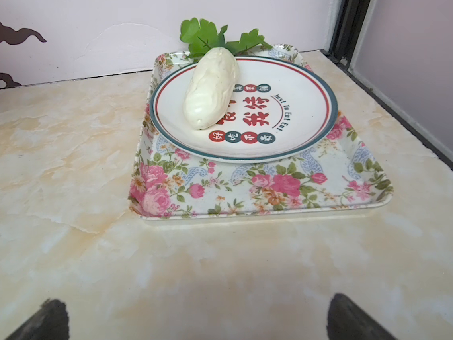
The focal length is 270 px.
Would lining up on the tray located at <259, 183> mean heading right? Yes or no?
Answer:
yes
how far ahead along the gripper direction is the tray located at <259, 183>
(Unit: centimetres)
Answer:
around 14.9 centimetres
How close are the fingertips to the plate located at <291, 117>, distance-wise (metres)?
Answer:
around 0.243 metres
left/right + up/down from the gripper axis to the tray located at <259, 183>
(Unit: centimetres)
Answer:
5.5 centimetres to the right / 3.8 centimetres down
